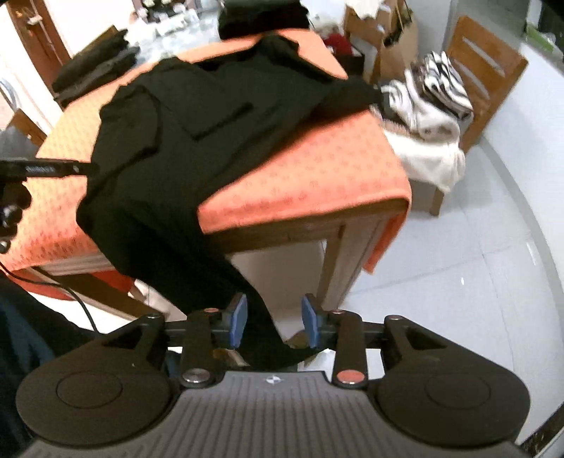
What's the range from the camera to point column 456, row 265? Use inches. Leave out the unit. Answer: 39.6
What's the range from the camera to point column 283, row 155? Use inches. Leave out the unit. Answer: 13.1
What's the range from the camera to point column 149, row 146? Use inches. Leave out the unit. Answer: 14.4
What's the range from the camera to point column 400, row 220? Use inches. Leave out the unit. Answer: 13.5
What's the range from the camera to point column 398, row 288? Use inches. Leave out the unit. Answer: 39.4
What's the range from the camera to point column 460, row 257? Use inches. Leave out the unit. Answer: 40.2
